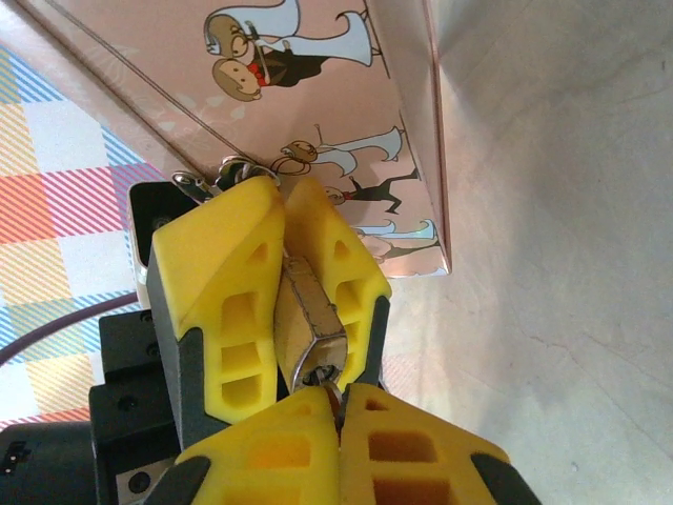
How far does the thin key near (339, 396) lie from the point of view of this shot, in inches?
In camera coordinates, the thin key near (339, 396) has a depth of 3.3 inches.
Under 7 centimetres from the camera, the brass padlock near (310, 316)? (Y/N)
N
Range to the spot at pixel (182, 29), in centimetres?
The spot at pixel (182, 29) sits 8.7 centimetres from the camera.
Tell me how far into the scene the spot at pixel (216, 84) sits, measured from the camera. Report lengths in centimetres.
The distance from the camera to the spot at pixel (216, 84) is 10.2 centimetres.
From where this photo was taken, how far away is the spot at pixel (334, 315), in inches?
The estimated depth of the spot at pixel (334, 315) from the camera is 3.7 inches.
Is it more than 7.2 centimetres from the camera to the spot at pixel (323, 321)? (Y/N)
Y
